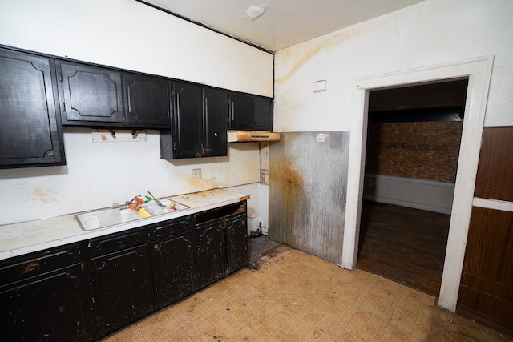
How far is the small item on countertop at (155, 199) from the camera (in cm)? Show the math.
Endpoints: (147, 191), (163, 207)
Physical span ≈ 23.4 cm
Span in pixels = √((163 - 147)² + (207 - 191)²) = 23 px
Focal length ≈ 220 px
Depth = focal length · physical span / span in pixels = 220 · 23.4 / 23 = 223.8 cm
